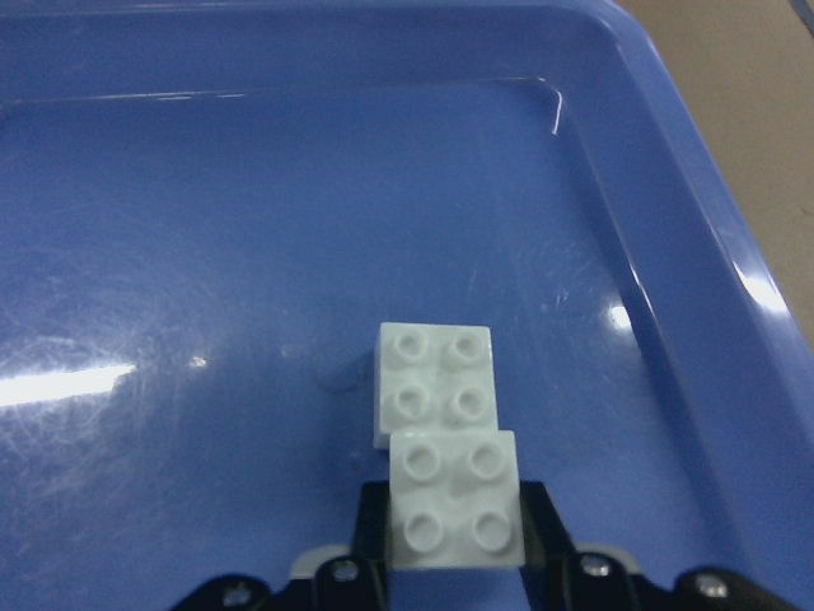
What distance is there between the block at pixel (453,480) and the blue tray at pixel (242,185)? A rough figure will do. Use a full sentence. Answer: Going straight from the block at pixel (453,480) to the blue tray at pixel (242,185) covers 125 millimetres.
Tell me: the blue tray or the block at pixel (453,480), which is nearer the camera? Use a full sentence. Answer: In this photo, of the blue tray and the block at pixel (453,480), the one closer to the camera is the block.
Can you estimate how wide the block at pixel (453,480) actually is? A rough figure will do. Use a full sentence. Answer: A gripper closing on the block at pixel (453,480) needs an opening of about 31 millimetres.
